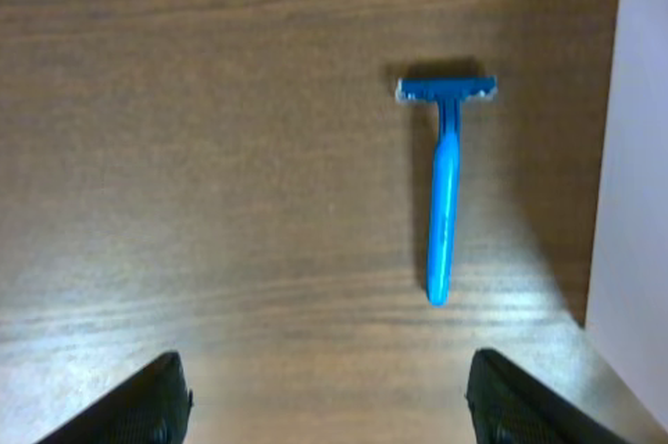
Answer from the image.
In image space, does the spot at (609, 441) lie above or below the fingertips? below
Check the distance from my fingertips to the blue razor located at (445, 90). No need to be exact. 14 centimetres
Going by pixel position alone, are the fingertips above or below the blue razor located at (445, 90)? below
